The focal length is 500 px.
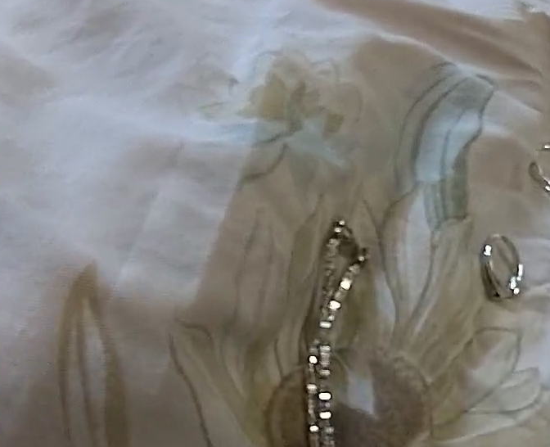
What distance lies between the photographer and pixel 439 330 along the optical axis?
11.7 cm

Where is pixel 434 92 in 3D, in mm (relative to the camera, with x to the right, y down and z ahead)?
(49, -45, 155)

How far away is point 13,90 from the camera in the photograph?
0.364 feet

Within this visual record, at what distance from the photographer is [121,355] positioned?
0.250 feet

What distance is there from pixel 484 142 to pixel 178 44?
99 millimetres

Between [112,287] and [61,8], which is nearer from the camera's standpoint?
[112,287]

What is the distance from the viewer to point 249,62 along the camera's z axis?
0.12 m

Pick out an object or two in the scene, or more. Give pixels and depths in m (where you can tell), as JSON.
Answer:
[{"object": "silver chain necklace", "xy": [326, 329]}, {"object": "wrinkled floral bedspread", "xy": [27, 132], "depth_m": 0.100}]

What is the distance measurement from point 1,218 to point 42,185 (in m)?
0.01

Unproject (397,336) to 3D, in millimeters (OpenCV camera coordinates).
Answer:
(28, 26, 111)

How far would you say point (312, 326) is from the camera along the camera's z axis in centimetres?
10.6

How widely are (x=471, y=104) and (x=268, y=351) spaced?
11.4 cm

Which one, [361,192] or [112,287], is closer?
[112,287]

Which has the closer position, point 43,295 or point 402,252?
point 43,295

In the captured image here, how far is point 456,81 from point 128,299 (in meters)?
0.14

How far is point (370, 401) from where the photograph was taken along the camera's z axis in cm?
10.2

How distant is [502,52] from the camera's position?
0.18m

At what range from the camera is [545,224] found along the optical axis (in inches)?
6.19
